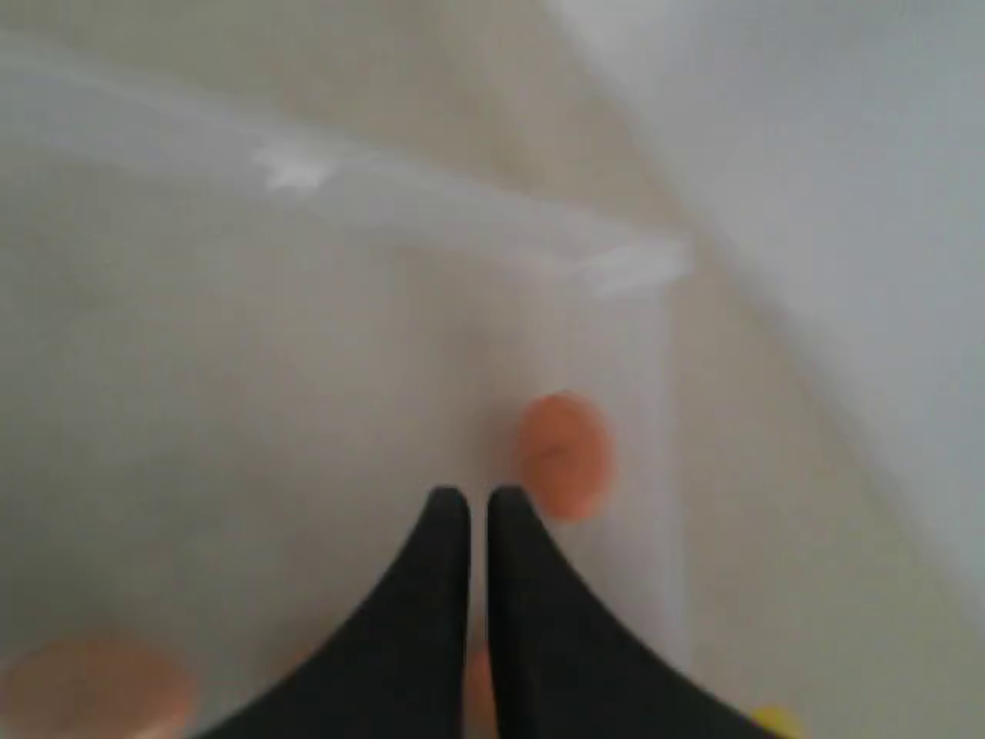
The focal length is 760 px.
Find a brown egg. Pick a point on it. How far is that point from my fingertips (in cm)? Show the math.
Where the fingertips would meet: pixel (486, 538), depth ≈ 12.0 cm
Brown egg: pixel (562, 439), depth ≈ 31.8 cm
Forward = object depth - fingertip depth = 31.8 - 12.0 = 19.8 cm
Right of the fingertips ≈ 3.1 cm
Down from the fingertips ≈ 1.1 cm
Total distance = √(forward² + right² + down²) = √(19.8² + 3.1² + 1.1²) = 20.1 cm
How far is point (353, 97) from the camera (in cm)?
35.1
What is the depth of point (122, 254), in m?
0.291
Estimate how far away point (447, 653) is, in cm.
7.4
